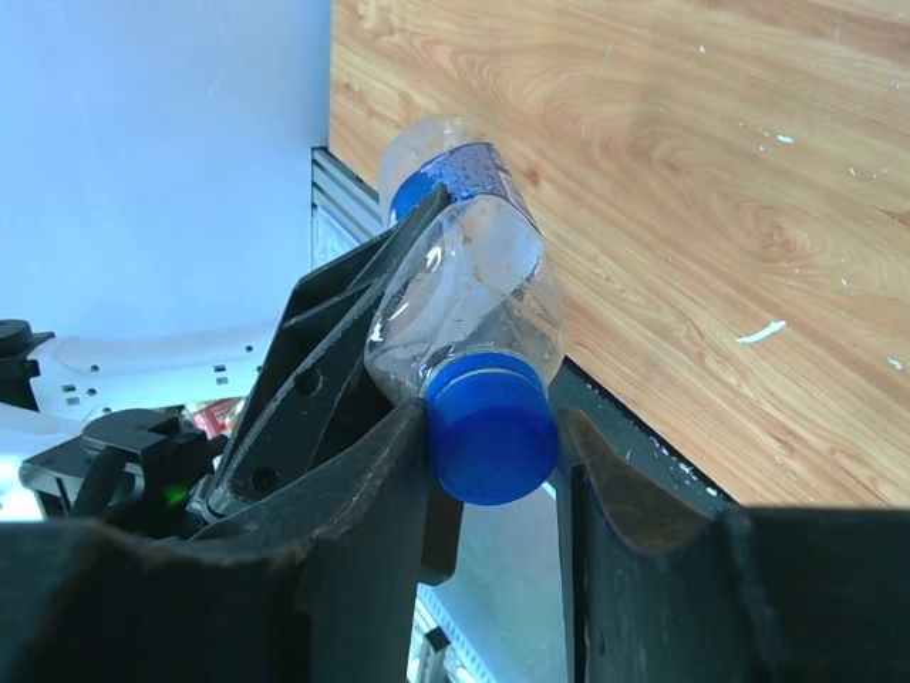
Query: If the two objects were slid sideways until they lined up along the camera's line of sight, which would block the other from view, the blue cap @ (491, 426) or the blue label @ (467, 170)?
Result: the blue cap
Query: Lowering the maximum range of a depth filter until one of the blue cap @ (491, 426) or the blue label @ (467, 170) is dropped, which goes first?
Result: the blue label
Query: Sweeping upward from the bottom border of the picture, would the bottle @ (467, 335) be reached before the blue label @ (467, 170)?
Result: yes
